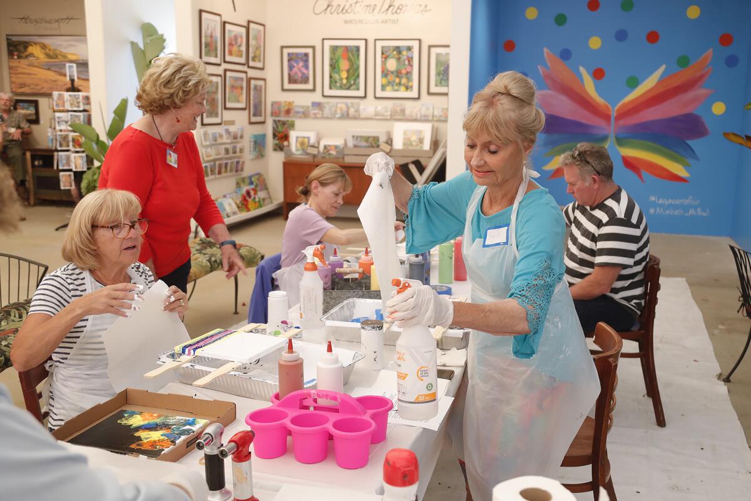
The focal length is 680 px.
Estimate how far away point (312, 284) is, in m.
2.523
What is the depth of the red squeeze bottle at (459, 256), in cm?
357.6
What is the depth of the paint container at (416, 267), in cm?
331.6
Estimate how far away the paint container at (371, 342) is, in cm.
223.0
